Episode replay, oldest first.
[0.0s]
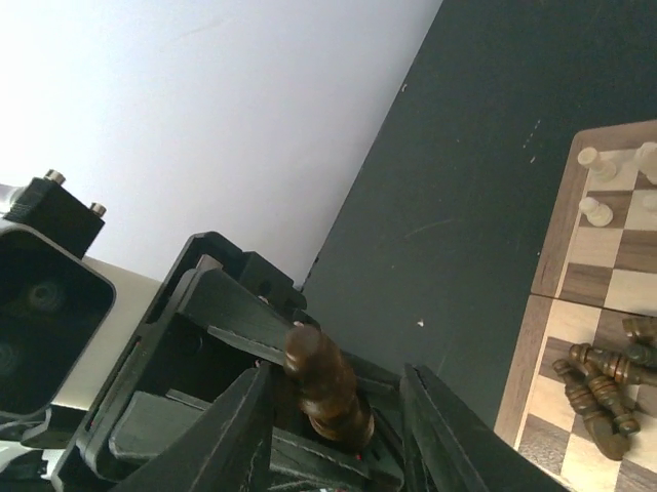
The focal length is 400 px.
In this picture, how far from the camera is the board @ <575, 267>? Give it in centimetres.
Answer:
30 cm.
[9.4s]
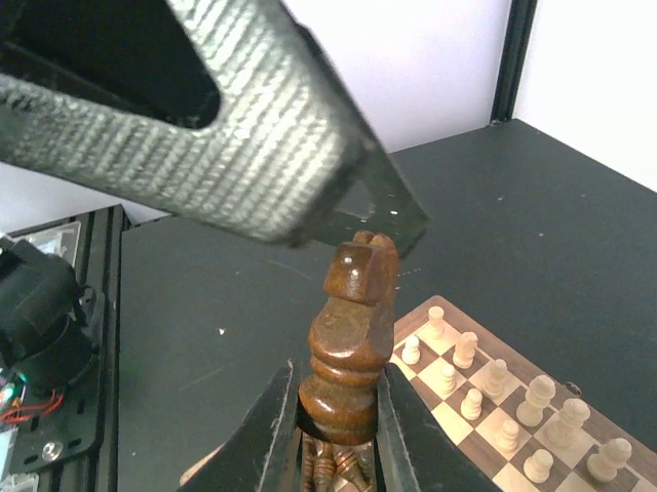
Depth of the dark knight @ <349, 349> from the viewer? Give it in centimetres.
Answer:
7 cm.
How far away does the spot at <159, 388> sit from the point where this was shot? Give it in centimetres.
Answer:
39 cm.
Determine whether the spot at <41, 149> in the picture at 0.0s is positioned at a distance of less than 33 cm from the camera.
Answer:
No.
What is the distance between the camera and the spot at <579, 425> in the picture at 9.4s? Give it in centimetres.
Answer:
27 cm.
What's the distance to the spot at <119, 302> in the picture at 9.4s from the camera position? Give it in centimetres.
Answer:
49 cm.
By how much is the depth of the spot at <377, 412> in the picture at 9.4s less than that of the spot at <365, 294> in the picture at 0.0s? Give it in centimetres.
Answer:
45 cm.
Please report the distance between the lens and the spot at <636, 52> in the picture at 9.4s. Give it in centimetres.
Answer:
55 cm.
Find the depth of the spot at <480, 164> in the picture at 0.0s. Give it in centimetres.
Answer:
44 cm.
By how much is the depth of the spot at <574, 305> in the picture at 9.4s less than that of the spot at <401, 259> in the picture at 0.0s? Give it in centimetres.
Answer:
8 cm.
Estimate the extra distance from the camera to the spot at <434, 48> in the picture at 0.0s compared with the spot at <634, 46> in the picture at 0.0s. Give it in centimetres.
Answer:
23 cm.
